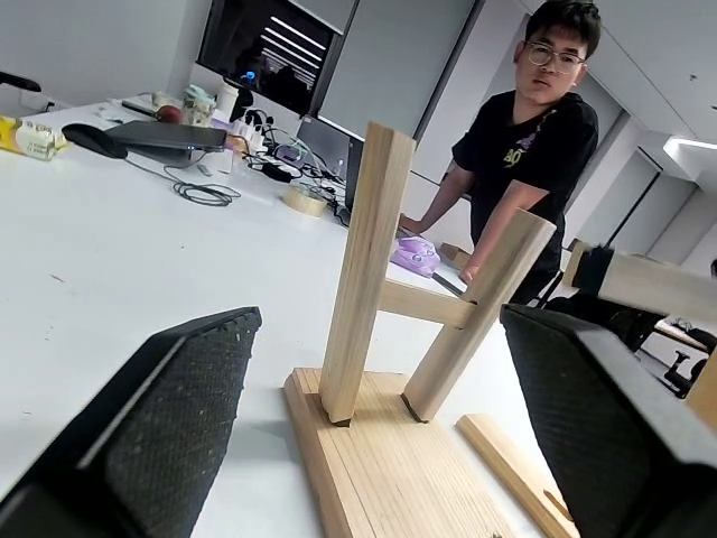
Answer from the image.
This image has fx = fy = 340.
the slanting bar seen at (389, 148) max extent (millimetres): 208
